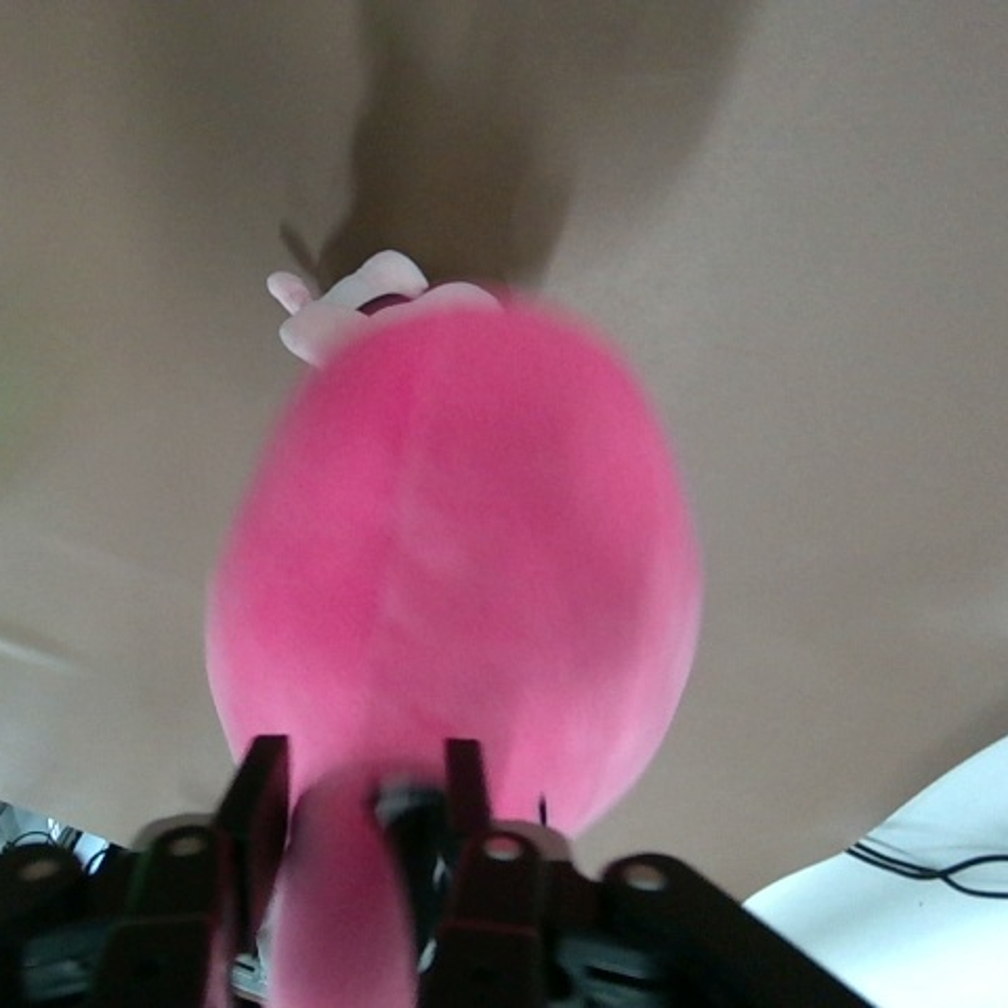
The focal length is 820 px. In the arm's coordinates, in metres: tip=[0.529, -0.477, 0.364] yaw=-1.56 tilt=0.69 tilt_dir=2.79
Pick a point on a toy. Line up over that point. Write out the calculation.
Toy: at (463, 555)
Going straight down, the gripper lands at: (580, 194)
Gap right in the image ≈ 0.007 m, after correcting for the viewing angle (in raw pixels, the point is left of the landing spot)
Gap up in the image ≈ 0.027 m, after correcting for the viewing angle (in raw pixels, the point is below the landing spot)
Image right, in the arm's axes = (cos(yaw), sin(yaw)) = (cos(-1.56), sin(-1.56)) = (0.011, -1.000)
Image up, in the arm's axes = (-sin(yaw), cos(yaw)) = (1.000, 0.011)
Move = gap right · image right + gap up · image up = 0.007 · (0.011, -1.000) + 0.027 · (1.000, 0.011) = (0.027, -0.007) m
Goal = tip + move = (0.529, -0.477) + (0.027, -0.007) = (0.556, -0.484) m
Distance to move = √(0.027² + (-0.007)²) = 0.028 m
Lined up to begin with (within 0.02 m)? 0.028 ≥ 0.02, so no
